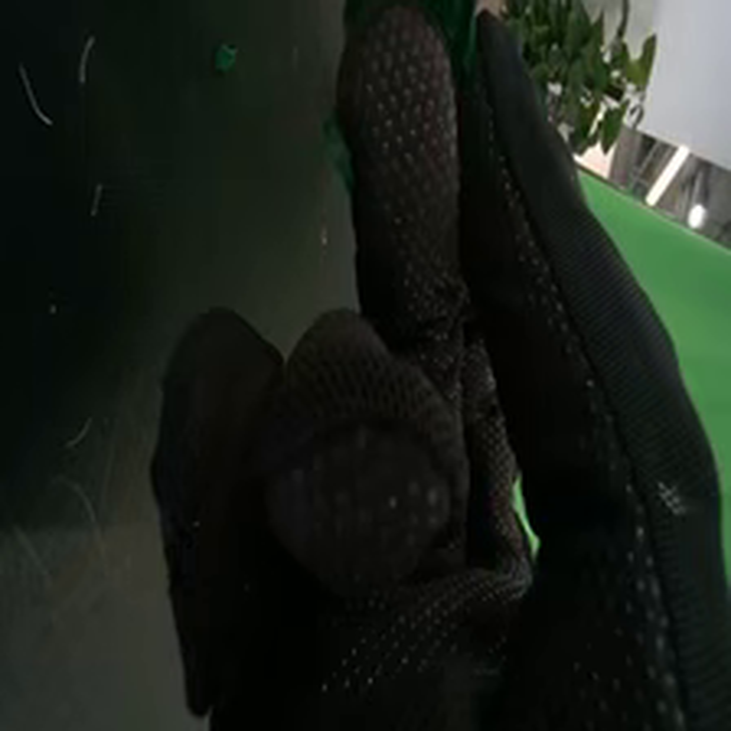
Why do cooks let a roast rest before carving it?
Resting lets the juices settle back through the meat, so less runs out when it is cut.
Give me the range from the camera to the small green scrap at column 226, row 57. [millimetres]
106 mm
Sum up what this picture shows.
It shows black textured fingers close to the camera, against a dark surface with a bright green area and a leafy plant off to the right.
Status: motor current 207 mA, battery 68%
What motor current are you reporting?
207 mA
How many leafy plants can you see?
I can see one leafy plant.
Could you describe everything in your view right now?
Black, dotted, glove-like fingers fill the middle and right of the view, in front of a dark surface with a few pale, thread-like marks and a small green bit on it. Some green material shows behind the fingertips at the top. On the right there is a bright green area, with a leafy plant and a pale surface in the upper corner.
